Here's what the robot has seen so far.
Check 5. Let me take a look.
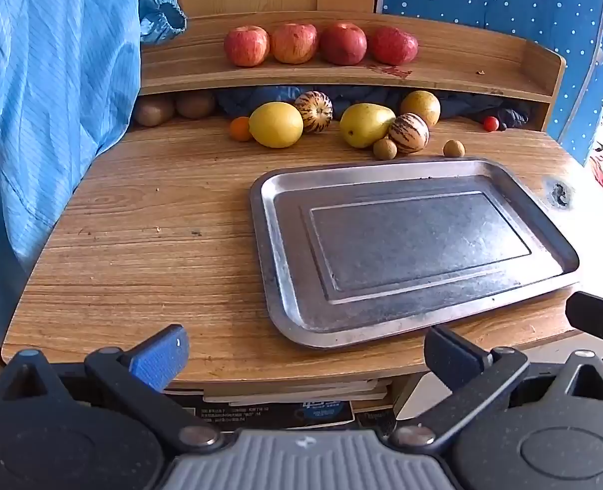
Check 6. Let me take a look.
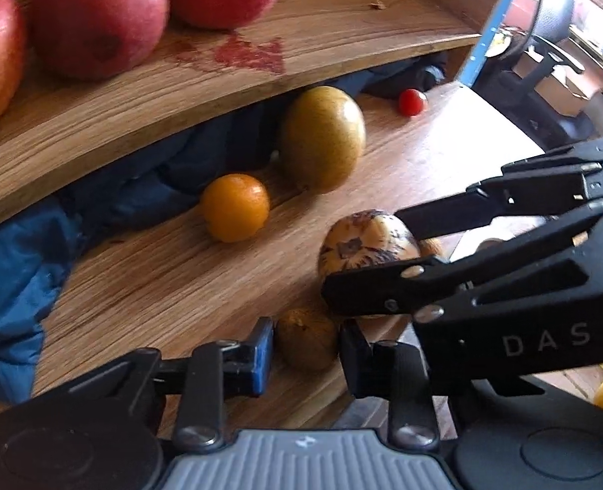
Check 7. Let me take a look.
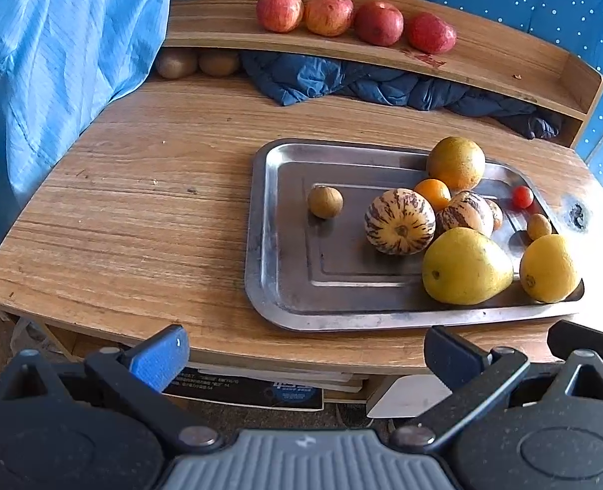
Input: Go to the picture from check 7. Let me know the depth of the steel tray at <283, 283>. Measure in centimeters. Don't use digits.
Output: twenty-six centimetres
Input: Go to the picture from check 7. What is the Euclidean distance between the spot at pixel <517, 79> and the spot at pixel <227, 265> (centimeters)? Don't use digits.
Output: forty-nine centimetres
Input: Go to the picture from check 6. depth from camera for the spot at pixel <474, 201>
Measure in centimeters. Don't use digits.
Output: sixteen centimetres
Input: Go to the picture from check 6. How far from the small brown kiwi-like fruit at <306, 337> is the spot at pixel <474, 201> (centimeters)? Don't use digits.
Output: ten centimetres
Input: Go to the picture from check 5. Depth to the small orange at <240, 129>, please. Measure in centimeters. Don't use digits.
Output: forty-three centimetres
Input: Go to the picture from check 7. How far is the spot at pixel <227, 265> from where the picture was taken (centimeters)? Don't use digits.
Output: twenty-six centimetres
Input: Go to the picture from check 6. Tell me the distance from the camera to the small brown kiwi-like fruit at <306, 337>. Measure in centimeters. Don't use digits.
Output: fourteen centimetres
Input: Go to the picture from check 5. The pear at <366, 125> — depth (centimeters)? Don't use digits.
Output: forty centimetres
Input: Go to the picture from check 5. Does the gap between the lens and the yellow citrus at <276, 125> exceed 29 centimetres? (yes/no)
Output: yes
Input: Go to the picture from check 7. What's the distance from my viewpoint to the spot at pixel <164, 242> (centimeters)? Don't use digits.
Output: twenty-seven centimetres
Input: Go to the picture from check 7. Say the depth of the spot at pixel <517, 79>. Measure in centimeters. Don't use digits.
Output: forty-five centimetres
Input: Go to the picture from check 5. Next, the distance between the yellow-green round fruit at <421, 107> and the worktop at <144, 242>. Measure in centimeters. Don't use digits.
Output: thirty-seven centimetres
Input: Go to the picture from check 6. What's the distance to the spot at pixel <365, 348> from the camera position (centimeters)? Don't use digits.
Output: twelve centimetres
